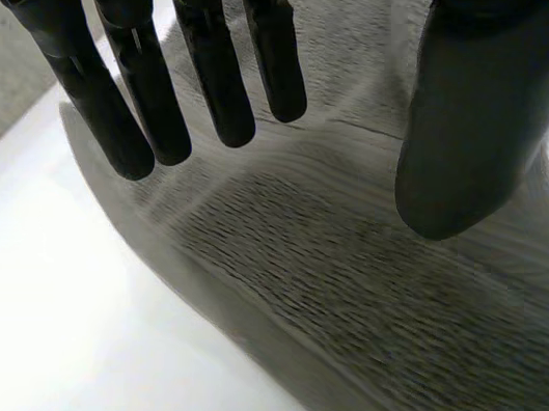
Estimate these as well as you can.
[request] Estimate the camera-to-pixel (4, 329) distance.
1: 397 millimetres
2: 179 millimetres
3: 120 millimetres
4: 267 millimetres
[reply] 4: 267 millimetres
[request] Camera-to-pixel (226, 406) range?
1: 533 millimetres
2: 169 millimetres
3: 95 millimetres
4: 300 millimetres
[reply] 2: 169 millimetres
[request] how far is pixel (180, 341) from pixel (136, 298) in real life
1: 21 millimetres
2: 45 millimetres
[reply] 2: 45 millimetres
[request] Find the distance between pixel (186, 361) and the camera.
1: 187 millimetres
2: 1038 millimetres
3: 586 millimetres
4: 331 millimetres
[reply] 1: 187 millimetres
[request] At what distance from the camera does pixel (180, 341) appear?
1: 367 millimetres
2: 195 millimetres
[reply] 2: 195 millimetres
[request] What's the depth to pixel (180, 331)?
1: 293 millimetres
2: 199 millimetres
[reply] 2: 199 millimetres
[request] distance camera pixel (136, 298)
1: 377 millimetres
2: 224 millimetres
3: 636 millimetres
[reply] 2: 224 millimetres
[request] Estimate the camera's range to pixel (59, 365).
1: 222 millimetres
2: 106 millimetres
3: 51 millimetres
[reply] 1: 222 millimetres
